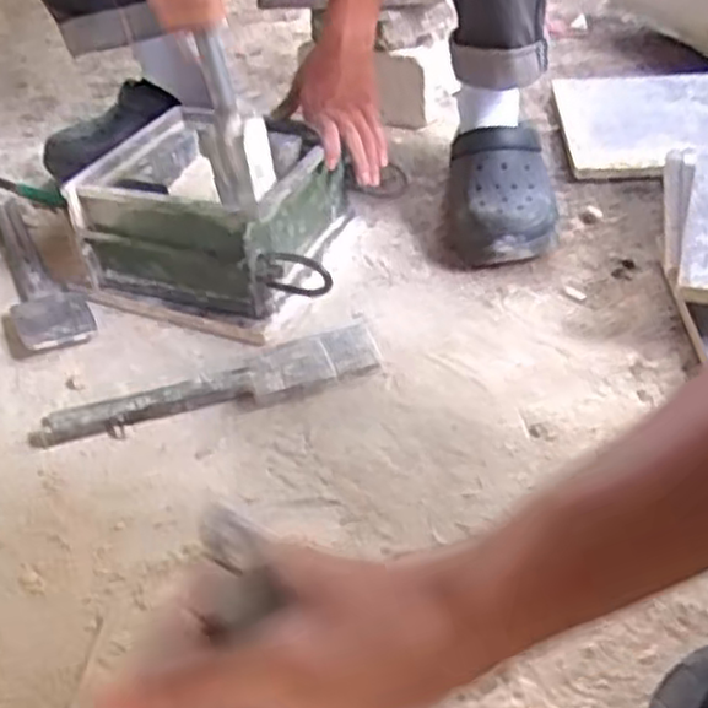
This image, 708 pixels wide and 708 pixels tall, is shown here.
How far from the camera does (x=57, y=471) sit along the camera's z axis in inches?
31.06

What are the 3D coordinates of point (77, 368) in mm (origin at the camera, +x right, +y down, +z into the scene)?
(-279, 16, 887)

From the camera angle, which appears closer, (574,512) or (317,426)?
(574,512)

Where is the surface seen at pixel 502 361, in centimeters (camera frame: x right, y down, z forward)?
(14.3, 0.8, 86.6)

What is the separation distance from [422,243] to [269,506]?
1.386 ft

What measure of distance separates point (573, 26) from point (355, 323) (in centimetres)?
86.7

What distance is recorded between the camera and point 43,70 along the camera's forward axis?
1.465 metres

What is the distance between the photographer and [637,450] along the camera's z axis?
32.5 cm

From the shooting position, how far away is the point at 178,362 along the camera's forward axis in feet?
2.924

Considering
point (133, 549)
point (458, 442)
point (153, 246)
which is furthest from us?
point (153, 246)

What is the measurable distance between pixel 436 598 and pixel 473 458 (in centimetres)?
49.3

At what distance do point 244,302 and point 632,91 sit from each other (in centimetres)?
66.2

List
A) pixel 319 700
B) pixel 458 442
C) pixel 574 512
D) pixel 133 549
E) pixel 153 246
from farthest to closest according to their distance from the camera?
pixel 153 246, pixel 458 442, pixel 133 549, pixel 574 512, pixel 319 700

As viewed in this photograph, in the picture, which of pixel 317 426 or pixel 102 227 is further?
pixel 102 227

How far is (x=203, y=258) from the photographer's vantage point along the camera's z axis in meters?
0.889

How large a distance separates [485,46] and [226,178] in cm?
30.2

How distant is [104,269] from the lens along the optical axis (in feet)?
3.065

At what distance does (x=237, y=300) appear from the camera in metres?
0.903

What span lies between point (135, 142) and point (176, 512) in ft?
1.471

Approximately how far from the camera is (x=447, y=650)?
276 millimetres

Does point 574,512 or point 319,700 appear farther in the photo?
point 574,512

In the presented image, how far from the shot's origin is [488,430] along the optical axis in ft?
2.613

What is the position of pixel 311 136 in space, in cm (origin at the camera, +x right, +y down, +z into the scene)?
(-4.9, -24.2, 100.1)
